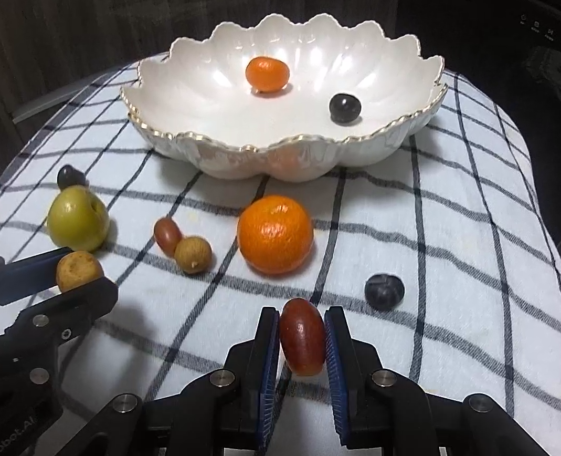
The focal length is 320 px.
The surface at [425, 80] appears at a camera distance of 24 cm.
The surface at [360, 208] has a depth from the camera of 22 cm.
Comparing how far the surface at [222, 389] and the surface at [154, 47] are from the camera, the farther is the surface at [154, 47].
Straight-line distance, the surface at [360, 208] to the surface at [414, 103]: 11 cm.
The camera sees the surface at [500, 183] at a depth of 22 cm.
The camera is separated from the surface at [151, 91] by 27 cm.
